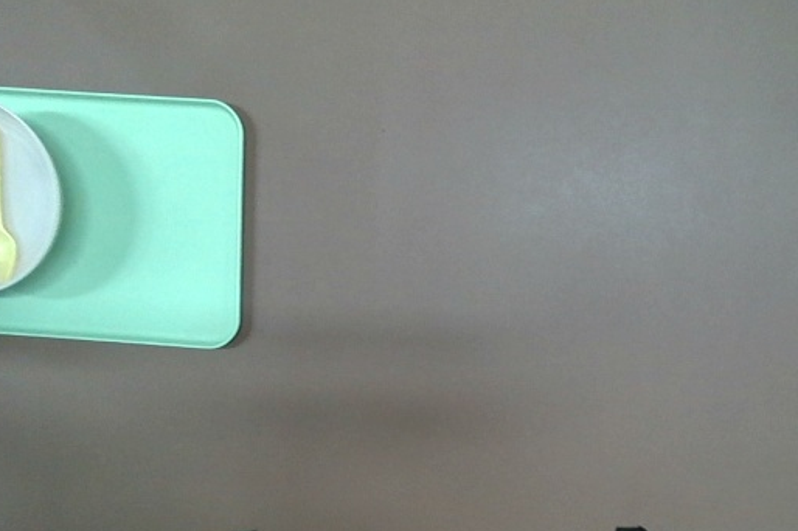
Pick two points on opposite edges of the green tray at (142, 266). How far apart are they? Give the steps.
Real span ≈ 26.6 cm
Opposite edges: (105, 340), (112, 94)
Span in pixels = sqrt((112 - 105)^2 + (340 - 94)^2) = 246 px
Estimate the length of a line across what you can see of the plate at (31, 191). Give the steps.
Real span ≈ 17.2 cm
Opposite edges: (20, 120), (20, 281)
Span in pixels = 281 - 120 = 161 px
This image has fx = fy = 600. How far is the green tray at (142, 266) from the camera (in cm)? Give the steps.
Distance from the camera = focal length * real span / span in pixels = 600 * 26.6 / 246 = 64.9 cm
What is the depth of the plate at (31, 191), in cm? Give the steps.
Distance from the camera = focal length * real span / span in pixels = 600 * 17.2 / 161 = 64.1 cm
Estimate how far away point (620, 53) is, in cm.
61.3
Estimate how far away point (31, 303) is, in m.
0.67
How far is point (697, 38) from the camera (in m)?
0.61
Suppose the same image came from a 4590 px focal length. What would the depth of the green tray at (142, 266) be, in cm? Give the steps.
Distance from the camera = focal length * real span / span in pixels = 4590 * 26.6 / 246 = 496.3 cm
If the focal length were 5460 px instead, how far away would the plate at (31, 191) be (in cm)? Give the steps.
Distance from the camera = focal length * real span / span in pixels = 5460 * 17.2 / 161 = 583.3 cm
